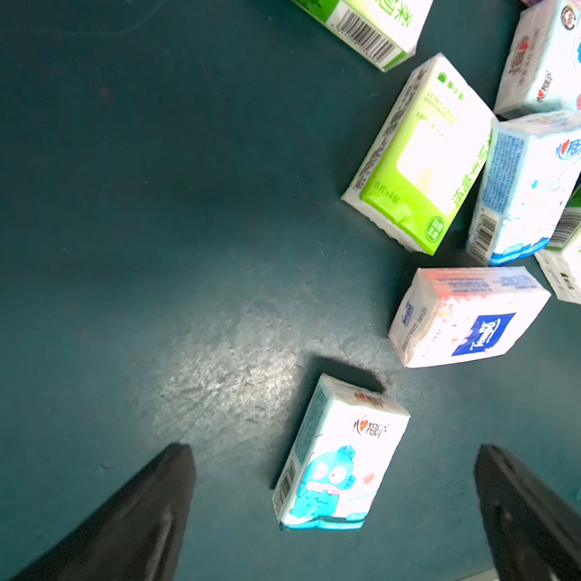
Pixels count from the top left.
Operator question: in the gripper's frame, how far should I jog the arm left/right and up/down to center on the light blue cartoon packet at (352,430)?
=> Right by 8 millimetres and down by 51 millimetres
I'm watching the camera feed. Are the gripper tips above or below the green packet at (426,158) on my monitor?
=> Below
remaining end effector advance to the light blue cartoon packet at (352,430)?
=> 56 millimetres
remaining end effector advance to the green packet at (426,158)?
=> 97 millimetres
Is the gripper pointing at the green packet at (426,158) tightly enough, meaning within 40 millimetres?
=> No
